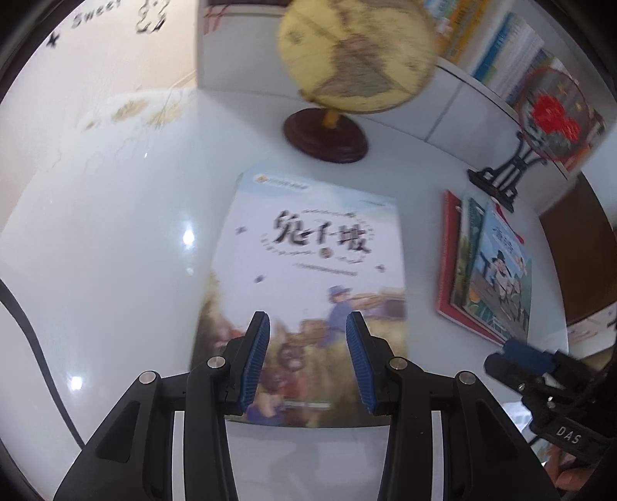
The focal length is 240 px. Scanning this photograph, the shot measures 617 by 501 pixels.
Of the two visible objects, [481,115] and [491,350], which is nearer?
[491,350]

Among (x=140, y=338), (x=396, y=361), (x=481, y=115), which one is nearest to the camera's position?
(x=396, y=361)

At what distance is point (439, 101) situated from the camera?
1.092 feet

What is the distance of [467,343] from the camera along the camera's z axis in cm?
23.0

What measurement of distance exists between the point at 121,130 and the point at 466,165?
2.348 feet

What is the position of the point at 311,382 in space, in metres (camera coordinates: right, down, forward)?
(0.004, 0.089, 0.153)

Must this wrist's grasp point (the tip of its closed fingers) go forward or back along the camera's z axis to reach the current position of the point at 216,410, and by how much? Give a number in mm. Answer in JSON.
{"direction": "back", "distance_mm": 72}

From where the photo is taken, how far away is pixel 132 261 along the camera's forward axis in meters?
0.195

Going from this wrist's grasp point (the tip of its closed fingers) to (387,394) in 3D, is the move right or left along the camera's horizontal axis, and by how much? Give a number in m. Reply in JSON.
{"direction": "right", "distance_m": 0.027}

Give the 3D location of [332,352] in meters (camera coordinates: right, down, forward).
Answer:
(0.019, 0.071, 0.166)

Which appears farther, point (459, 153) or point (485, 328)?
point (459, 153)

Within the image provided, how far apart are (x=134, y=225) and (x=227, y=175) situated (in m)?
0.128

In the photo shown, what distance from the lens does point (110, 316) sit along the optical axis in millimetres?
165

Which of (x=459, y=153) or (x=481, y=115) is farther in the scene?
(x=459, y=153)

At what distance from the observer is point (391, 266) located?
0.209 meters

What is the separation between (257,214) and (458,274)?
253 millimetres

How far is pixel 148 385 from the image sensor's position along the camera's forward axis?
61mm

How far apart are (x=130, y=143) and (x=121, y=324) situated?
11.18 inches

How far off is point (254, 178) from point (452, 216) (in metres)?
0.292

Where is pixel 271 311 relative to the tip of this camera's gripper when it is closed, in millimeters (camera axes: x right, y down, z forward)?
(-25, 5, 39)

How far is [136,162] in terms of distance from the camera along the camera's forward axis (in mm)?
253

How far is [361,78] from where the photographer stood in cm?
17.8

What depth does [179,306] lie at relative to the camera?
18.9 cm

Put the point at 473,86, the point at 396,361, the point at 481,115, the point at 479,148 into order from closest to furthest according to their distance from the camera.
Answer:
the point at 396,361 → the point at 473,86 → the point at 481,115 → the point at 479,148

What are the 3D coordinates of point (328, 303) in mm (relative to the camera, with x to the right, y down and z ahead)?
(18, 36, 182)

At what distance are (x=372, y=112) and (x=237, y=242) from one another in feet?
0.779

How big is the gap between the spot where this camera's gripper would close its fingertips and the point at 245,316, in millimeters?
55
